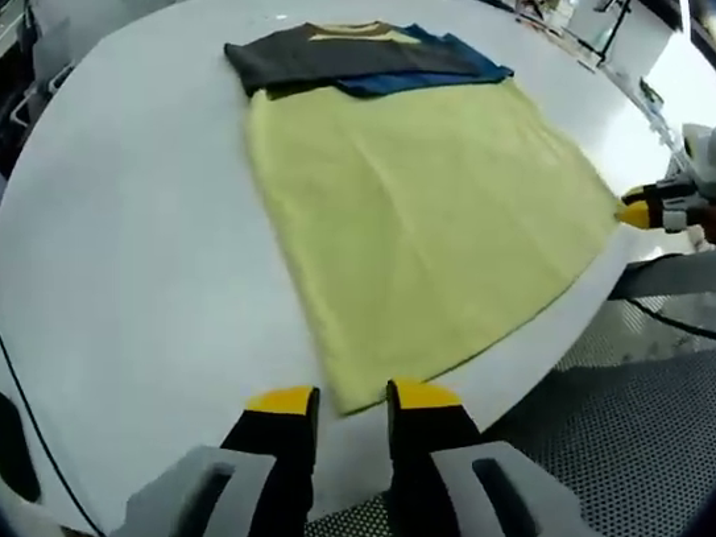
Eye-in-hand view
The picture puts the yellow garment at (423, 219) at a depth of 0.17 metres.
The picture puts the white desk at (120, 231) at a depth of 0.14 metres.
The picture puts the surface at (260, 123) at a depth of 0.18 metres.
